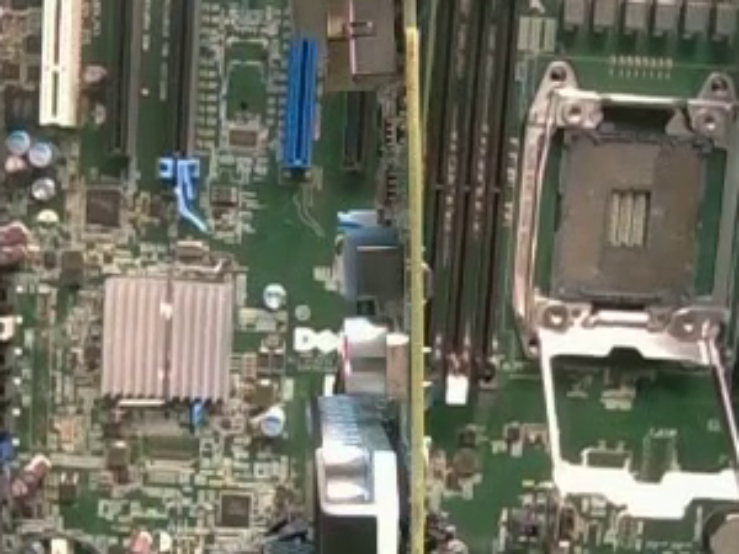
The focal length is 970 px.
- What's the distance between the spot at (181,414) and the spot at (267,129) in cm? Format: JSON
- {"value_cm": 10.5}
- the spot at (363,171) further than 19 cm from cam
Format: JSON
- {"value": true}
- Estimate depth: the open CPU socket located at (629,222). [cm] Format: JSON
- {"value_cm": 34.2}
- Camera distance of the spot at (358,176) in cm? Format: JSON
- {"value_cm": 33.7}
- Q: distance between the spot at (358,176) and the open CPU socket located at (629,222) in cm? Format: JSON
- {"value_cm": 9.6}
